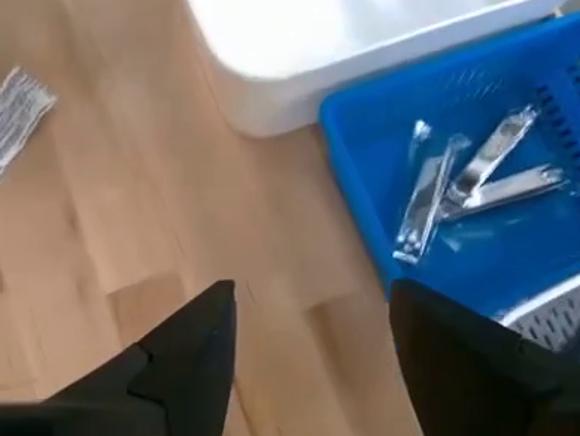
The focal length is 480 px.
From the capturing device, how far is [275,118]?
24.0 cm

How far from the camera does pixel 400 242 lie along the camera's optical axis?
0.252m

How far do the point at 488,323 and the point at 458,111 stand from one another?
0.724ft

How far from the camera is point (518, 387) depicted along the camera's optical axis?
0.062 m

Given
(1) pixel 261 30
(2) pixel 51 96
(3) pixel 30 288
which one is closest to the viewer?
(3) pixel 30 288

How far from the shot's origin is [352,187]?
0.689 feet

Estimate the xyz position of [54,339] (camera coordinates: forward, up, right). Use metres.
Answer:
(0.233, -0.060, -0.116)

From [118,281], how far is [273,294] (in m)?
0.079

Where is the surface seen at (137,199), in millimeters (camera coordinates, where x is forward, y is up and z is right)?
(253, 10, -81)

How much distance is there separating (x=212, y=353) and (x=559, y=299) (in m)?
0.240

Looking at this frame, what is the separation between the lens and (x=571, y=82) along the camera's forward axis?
25.8cm

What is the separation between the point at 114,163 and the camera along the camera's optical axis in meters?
0.256

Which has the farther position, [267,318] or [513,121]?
[513,121]

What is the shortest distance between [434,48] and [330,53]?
77 mm

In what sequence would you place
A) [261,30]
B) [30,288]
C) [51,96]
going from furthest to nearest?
[261,30], [51,96], [30,288]

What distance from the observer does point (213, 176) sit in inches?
10.28

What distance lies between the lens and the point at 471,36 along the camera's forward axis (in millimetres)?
224

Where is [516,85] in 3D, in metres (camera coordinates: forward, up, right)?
(0.275, 0.075, 0.128)

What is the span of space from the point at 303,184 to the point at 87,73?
136 mm

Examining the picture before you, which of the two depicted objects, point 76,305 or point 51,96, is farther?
point 51,96

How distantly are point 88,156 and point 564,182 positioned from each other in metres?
0.263

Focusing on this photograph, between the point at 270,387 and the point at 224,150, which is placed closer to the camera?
the point at 270,387

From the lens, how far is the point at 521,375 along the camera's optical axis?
6.4 cm
